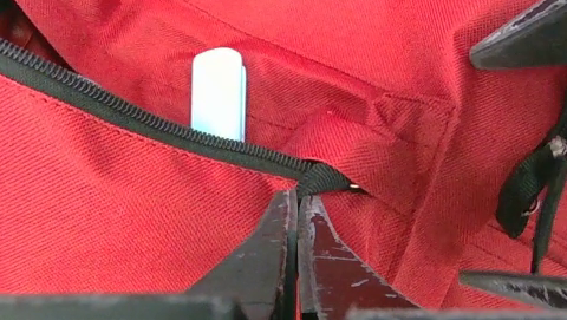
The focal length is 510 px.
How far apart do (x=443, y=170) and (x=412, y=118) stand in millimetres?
23

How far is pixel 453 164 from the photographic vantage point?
0.18 m

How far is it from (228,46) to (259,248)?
15.0 cm

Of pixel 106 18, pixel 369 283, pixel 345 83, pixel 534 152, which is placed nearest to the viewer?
pixel 369 283

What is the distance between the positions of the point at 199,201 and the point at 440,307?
100 millimetres

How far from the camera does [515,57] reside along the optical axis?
0.17 meters

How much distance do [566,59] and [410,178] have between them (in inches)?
2.61

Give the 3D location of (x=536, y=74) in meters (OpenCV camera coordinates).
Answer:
(0.094, -0.031, 0.184)

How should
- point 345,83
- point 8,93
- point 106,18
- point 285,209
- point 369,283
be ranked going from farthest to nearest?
point 106,18 → point 345,83 → point 8,93 → point 285,209 → point 369,283

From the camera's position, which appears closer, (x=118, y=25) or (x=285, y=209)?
(x=285, y=209)

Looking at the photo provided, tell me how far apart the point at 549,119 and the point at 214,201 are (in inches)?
4.91

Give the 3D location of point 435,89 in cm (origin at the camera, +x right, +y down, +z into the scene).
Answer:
(5.8, -2.7, 19.1)

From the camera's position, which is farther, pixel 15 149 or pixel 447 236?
pixel 447 236

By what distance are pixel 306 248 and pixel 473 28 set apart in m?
0.13

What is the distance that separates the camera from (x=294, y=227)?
11.6 cm

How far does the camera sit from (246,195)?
0.540 feet

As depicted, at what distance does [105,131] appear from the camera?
0.16 meters

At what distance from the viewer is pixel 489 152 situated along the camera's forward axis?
18.2 cm

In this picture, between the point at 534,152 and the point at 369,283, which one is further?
the point at 534,152

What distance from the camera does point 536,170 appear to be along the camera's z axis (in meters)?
0.18

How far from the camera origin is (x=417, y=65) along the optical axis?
7.95 inches

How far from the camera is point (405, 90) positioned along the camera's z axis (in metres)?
0.20

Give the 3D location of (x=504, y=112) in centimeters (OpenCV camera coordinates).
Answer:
(8.1, -1.7, 18.3)
